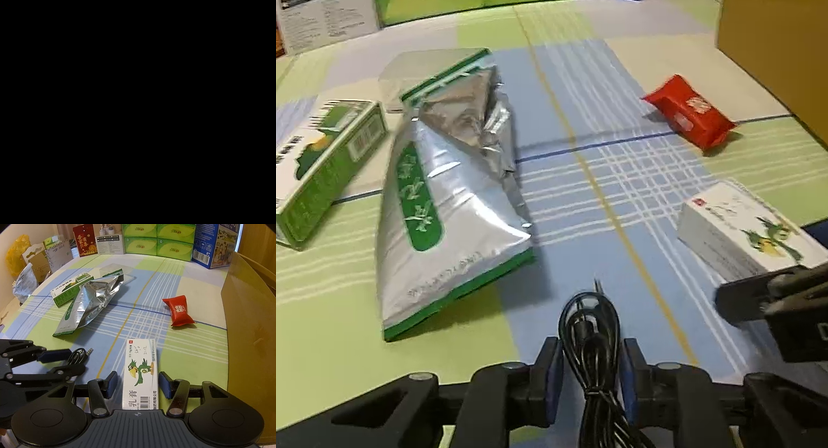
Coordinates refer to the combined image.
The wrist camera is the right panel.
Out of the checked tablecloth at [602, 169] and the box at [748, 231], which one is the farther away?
The checked tablecloth.

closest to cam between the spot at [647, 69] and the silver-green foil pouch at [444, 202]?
The silver-green foil pouch at [444, 202].

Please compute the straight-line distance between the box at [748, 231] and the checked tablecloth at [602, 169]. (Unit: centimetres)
About 10.5 centimeters.

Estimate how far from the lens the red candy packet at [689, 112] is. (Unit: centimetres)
About 27.2 centimeters.

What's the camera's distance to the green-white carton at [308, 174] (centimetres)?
About 22.3 centimeters.

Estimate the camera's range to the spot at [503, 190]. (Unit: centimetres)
About 19.8 centimeters.

